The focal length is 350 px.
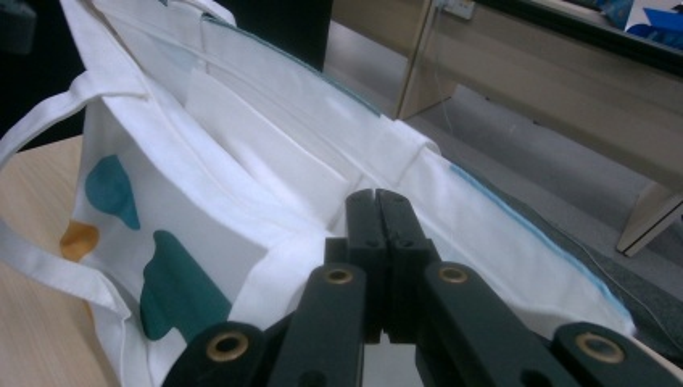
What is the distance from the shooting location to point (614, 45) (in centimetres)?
113.8

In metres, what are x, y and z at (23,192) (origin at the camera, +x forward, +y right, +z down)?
(0.428, -0.391, -0.001)

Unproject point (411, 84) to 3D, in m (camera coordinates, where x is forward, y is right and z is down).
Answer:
(1.780, 0.359, -0.551)

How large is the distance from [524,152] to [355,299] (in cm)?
232.0

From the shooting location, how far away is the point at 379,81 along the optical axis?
2.228m

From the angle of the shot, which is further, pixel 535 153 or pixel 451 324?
pixel 535 153

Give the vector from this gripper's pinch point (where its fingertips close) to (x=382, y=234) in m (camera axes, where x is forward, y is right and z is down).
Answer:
(-0.030, 0.001, 0.003)

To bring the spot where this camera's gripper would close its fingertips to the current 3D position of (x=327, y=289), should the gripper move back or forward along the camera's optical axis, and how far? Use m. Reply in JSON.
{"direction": "back", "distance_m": 0.048}

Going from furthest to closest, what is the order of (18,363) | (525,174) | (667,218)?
(525,174), (667,218), (18,363)

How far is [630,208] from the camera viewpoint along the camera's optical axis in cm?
183.0

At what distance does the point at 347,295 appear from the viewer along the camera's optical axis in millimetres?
62

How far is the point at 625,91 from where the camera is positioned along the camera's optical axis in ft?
4.104

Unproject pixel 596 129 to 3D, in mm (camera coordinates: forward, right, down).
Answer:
(1380, 1016, -251)

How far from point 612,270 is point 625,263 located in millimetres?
95

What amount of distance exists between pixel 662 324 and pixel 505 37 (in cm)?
125.2

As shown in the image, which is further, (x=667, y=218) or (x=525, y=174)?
(x=525, y=174)

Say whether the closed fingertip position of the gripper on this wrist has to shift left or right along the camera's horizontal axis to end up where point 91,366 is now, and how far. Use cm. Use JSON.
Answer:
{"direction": "left", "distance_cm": 22.5}

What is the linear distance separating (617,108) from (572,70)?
0.219 meters

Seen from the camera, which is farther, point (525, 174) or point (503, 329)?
point (525, 174)

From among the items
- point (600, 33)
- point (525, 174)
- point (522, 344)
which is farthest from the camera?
point (525, 174)

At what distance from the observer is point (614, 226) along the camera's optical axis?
170.5cm

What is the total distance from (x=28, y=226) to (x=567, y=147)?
256.6cm

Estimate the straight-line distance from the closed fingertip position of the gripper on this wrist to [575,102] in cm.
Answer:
159.9

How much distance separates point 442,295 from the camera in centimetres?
6.1

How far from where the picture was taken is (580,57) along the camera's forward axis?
1271 mm

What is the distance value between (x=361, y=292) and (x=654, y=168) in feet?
5.707

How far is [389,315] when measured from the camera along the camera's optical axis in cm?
7.6
